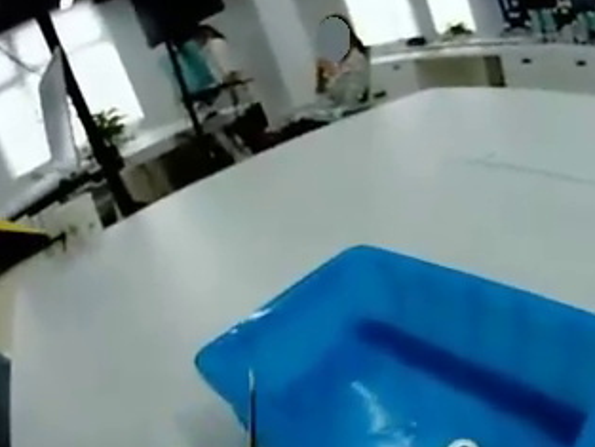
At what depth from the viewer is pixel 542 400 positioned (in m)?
0.153

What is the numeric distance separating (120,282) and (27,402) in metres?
0.191

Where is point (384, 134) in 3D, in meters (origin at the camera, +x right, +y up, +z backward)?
(0.162, 0.167, -0.719)

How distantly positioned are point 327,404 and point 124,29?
4.633 m

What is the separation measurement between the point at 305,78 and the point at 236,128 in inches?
73.66

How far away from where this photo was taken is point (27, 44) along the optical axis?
3.203 meters

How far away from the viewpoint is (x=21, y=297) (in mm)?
489

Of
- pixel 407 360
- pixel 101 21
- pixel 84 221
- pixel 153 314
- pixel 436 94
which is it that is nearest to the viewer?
pixel 407 360

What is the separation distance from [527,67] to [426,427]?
2724 mm

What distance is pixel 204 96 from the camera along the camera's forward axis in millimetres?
1804

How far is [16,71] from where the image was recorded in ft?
10.471

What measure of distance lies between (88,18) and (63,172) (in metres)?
3.867

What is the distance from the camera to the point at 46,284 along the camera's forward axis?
1.657 ft

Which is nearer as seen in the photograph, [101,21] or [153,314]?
[153,314]

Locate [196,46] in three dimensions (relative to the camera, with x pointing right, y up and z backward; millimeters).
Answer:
(-454, 870, -1771)

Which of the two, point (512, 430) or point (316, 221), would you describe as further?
point (316, 221)

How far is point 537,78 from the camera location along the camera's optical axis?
215.1cm

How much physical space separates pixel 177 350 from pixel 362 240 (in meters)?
0.188

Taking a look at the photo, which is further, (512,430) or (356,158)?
(356,158)

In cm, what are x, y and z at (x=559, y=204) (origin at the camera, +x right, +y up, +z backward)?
(25.6, 2.9, -33.2)

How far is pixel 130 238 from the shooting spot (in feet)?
1.878

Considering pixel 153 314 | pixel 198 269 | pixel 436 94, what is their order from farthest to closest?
pixel 436 94 → pixel 198 269 → pixel 153 314

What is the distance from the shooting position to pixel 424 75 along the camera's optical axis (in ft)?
9.688
